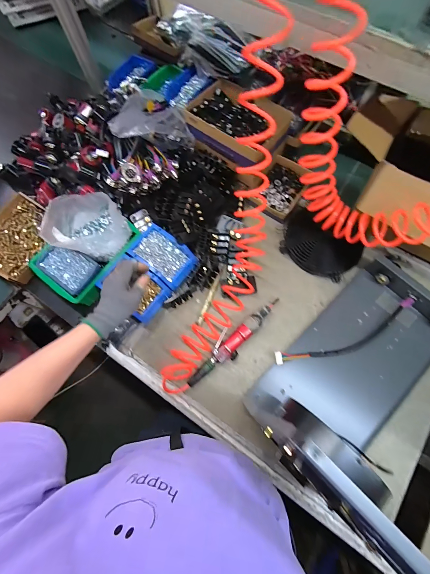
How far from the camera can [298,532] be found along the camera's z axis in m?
0.818

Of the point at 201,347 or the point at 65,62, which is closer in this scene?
the point at 201,347

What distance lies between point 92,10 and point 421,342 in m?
1.612

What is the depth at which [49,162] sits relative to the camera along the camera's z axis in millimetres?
738

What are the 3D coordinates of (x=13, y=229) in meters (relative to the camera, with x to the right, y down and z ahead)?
(-0.564, -0.162, 0.722)

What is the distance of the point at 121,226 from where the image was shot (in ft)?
2.150

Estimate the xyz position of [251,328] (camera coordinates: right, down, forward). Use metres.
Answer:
(0.088, 0.099, 0.625)

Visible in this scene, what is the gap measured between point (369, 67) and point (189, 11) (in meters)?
0.751

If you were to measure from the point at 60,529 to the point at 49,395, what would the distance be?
232 mm

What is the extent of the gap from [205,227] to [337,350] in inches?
18.39

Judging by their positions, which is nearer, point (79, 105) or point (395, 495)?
point (395, 495)

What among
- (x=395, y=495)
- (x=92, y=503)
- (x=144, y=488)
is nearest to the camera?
(x=92, y=503)

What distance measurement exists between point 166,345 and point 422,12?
0.782 meters

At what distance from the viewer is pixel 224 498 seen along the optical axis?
27.3cm

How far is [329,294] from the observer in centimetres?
68.4

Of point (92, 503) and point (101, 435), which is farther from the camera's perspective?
point (101, 435)

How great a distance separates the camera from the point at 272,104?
0.714m

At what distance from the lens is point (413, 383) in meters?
0.603

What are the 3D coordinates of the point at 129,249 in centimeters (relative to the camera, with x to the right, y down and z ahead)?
(-21.7, -9.6, 65.6)

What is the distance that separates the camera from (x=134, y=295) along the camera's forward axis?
0.455 meters

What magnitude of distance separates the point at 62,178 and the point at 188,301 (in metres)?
0.481

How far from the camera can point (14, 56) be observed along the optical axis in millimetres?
1060

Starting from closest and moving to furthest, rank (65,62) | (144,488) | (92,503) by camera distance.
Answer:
(92,503) → (144,488) → (65,62)
